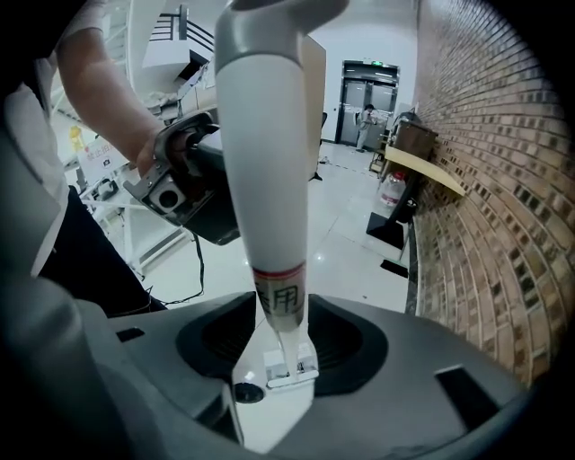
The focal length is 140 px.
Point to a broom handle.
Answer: Broom handle not visible.
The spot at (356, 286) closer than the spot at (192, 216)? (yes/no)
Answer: No.
